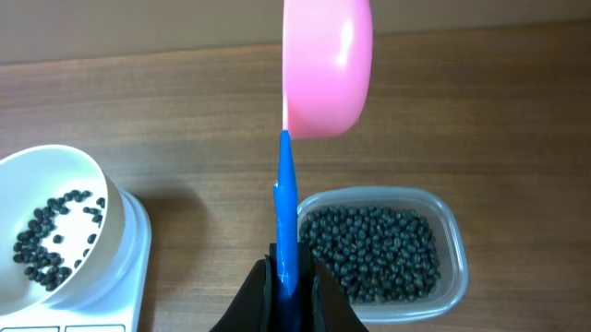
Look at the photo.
Which is farther away in this picture, the spot at pixel (x=547, y=27) or the spot at pixel (x=411, y=181)? Answer in a sentence.
Answer:
The spot at pixel (x=547, y=27) is farther.
In terms of depth, which comes first from the camera: the spot at pixel (x=208, y=49) or the spot at pixel (x=526, y=168)? Tell me briefly.
Answer:
The spot at pixel (x=526, y=168), it seems.
Quick one: the spot at pixel (x=520, y=244) nearer the lens than the spot at pixel (x=220, y=124)? True or false?
Answer:
true
How far away does the spot at pixel (x=557, y=276) sit from the point where this was shot? (Unit: inches) Tell me briefly.
Answer:
Maybe 12.5 in.
distance from the spot at pixel (x=547, y=27) to the spot at pixel (x=208, y=49)? (Unit: inches) Tell me briefly.
Answer:
About 21.4 in, straight-line.
Find the real distance, not the image one, between the spot at pixel (x=557, y=276) and the spot at pixel (x=411, y=181). (Unit: inches) Tell me briefly.
Answer:
About 7.0 in apart.
